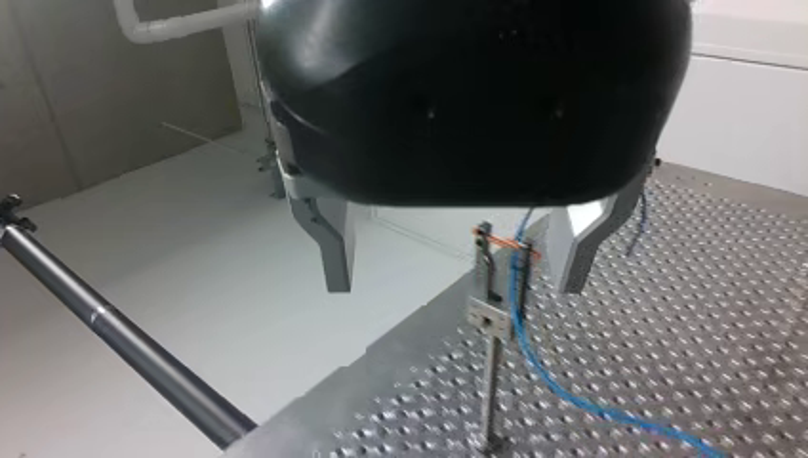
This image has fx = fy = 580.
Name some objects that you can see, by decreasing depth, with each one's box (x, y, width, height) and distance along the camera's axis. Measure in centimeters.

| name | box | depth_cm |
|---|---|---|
| black metal pole | [0, 225, 255, 223] | 45.7 |
| metal stand | [467, 223, 65, 231] | 32.3 |

